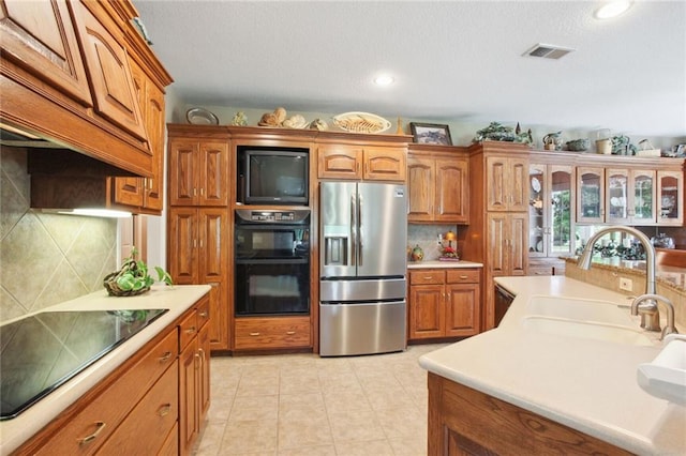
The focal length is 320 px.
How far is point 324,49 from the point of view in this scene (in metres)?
2.40

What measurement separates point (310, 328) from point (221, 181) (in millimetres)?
1662

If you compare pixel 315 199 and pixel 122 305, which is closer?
pixel 122 305

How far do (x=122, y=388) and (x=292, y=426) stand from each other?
1374 millimetres

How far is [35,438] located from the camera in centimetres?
64

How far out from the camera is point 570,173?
3.99 metres

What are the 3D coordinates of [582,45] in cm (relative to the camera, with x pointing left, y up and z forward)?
(-172, 132, 233)

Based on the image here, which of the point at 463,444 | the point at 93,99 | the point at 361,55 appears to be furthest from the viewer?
the point at 361,55

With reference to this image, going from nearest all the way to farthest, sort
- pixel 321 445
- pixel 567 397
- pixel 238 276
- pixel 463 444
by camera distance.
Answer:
pixel 567 397, pixel 463 444, pixel 321 445, pixel 238 276

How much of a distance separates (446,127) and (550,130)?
152 cm

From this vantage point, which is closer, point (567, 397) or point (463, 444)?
point (567, 397)

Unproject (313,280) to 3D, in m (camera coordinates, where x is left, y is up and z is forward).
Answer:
(0.29, -0.52, 3.17)

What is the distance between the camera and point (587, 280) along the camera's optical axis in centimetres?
222

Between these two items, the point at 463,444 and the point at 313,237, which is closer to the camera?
the point at 463,444

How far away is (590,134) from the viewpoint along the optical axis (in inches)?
173

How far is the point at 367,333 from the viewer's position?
10.5ft

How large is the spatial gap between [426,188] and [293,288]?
1.87 m

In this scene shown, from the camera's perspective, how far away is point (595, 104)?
3432 mm

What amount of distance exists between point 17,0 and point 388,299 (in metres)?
3.03

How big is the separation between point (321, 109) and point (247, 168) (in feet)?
3.76

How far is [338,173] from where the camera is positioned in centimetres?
325

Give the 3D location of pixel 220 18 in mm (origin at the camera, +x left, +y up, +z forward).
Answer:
(779, 1331, 2055)

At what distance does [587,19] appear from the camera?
204 centimetres
